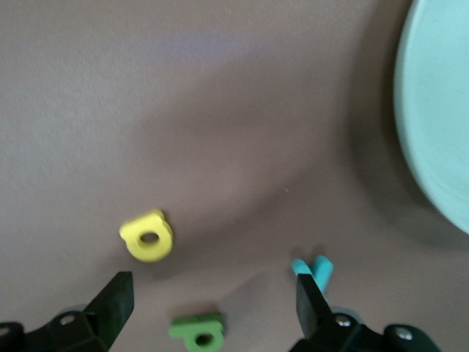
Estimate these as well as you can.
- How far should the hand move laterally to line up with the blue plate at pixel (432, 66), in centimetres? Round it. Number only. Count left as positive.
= -12
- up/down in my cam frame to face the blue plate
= up
